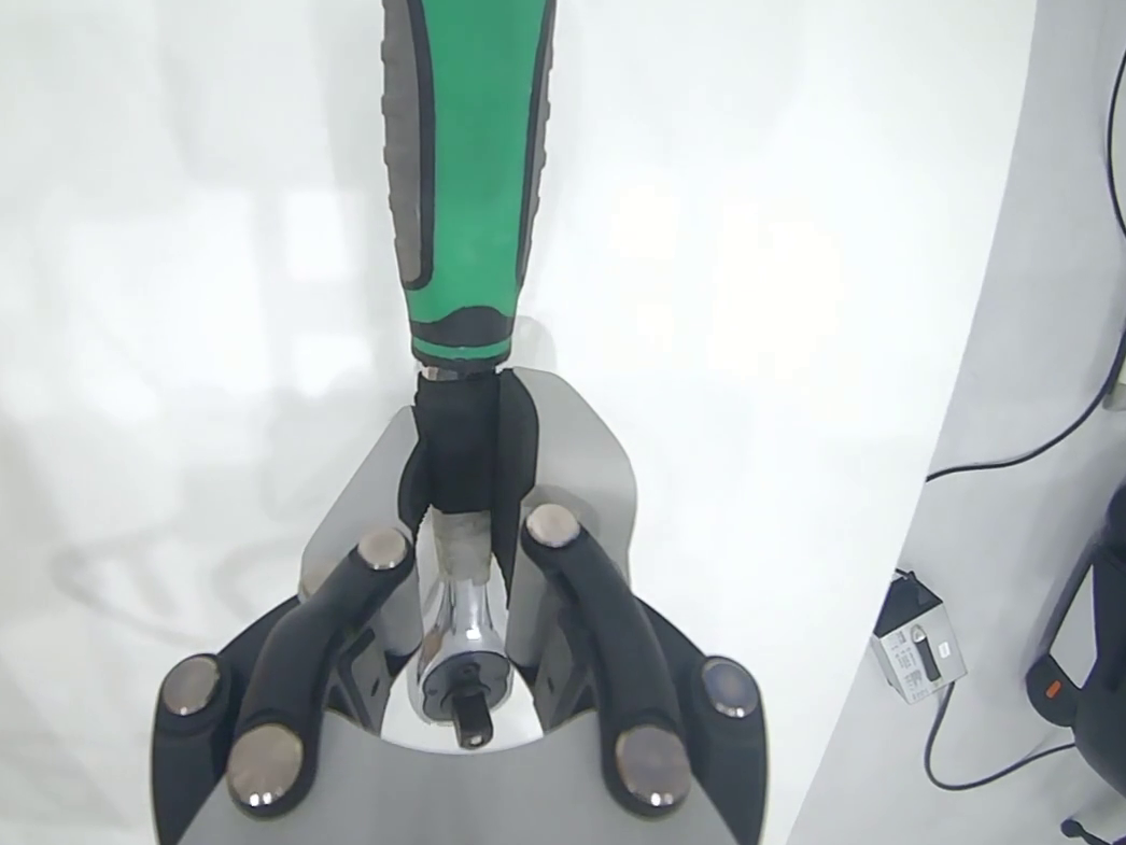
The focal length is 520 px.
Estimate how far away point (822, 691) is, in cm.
18.3
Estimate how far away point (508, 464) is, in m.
0.100
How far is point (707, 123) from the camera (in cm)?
11.4
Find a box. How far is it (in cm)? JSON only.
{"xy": [913, 636], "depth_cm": 83.0}
